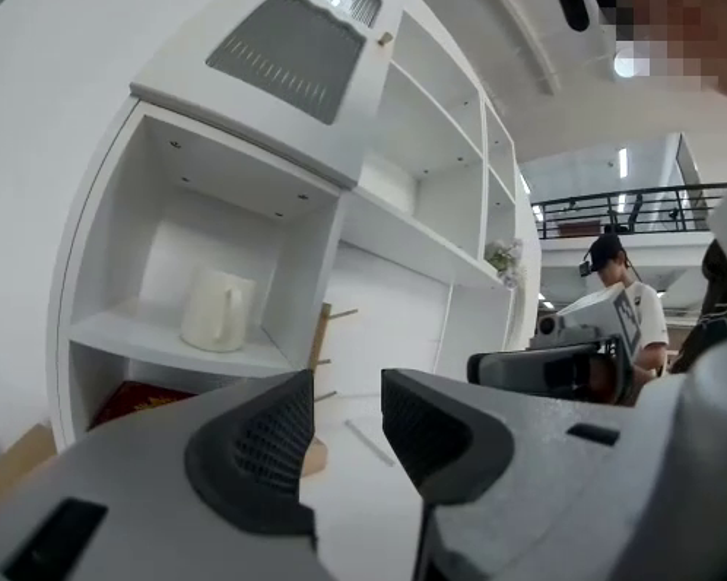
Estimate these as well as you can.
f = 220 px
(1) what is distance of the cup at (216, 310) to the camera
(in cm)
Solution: ~21.2 cm
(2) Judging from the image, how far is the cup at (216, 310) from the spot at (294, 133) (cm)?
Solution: ~22.0 cm
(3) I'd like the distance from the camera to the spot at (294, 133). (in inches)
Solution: ~8.1 in
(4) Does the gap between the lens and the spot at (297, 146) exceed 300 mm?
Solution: no
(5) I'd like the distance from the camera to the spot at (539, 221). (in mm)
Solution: ~3634 mm
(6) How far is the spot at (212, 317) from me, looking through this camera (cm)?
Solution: ~21.1 cm
